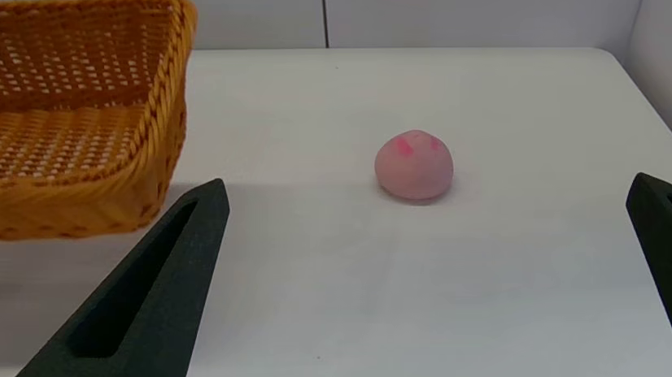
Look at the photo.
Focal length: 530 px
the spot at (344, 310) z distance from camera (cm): 33.2
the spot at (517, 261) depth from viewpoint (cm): 35.7
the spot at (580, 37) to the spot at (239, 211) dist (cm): 48.8
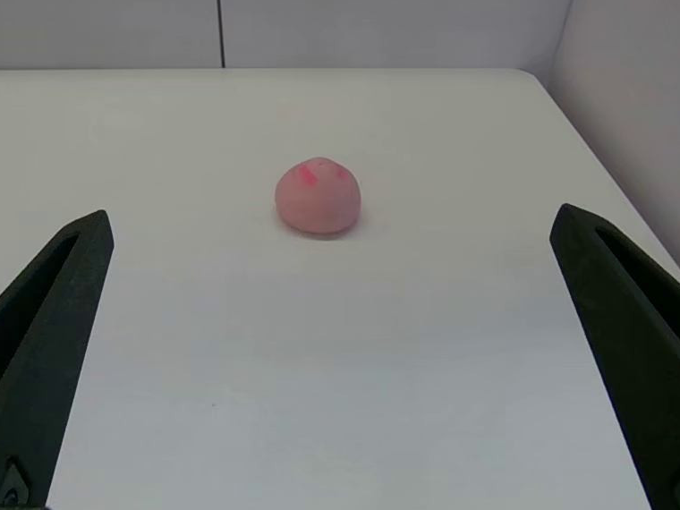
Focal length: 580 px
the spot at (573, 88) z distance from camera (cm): 64.1
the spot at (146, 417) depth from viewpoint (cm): 29.6
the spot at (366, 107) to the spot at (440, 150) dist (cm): 10.5
